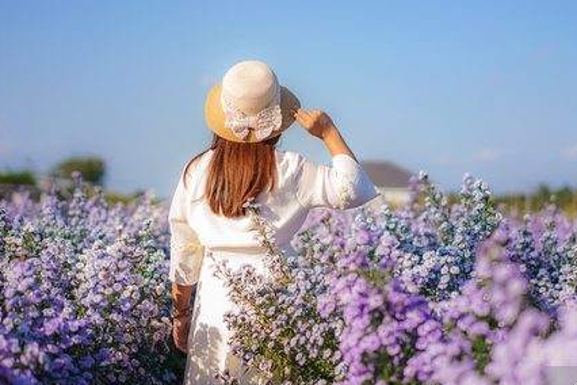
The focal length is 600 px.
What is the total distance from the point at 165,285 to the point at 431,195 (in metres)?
1.99

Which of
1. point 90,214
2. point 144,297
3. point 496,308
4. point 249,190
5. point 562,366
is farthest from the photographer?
point 90,214

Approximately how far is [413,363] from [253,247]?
1264 mm

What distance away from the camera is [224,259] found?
10.2 feet

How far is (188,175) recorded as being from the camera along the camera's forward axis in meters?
3.14

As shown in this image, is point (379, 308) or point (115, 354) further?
point (115, 354)

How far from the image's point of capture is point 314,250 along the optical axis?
3306 millimetres

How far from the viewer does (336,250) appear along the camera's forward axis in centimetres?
256

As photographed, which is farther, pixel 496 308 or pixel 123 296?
pixel 123 296

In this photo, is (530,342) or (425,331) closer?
(530,342)

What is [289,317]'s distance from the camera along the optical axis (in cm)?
278

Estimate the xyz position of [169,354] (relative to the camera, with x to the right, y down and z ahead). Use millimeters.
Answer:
(-1026, 1412, 5294)

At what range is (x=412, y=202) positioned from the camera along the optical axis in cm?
685

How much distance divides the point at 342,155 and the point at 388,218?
1383mm

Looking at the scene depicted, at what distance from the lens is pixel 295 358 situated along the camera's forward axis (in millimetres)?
2716

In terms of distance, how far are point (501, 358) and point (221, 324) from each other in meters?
1.81

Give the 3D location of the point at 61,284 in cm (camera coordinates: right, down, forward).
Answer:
(-121, 49, 330)

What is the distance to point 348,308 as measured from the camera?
207 centimetres

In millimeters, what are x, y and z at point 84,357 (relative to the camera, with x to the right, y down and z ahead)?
(-932, 757, 2817)

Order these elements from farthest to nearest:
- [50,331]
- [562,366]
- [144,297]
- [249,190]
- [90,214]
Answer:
[90,214] > [144,297] > [249,190] > [50,331] > [562,366]

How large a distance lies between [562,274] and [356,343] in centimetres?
251

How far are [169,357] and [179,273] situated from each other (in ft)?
7.62

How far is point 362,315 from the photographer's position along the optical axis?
2.07m
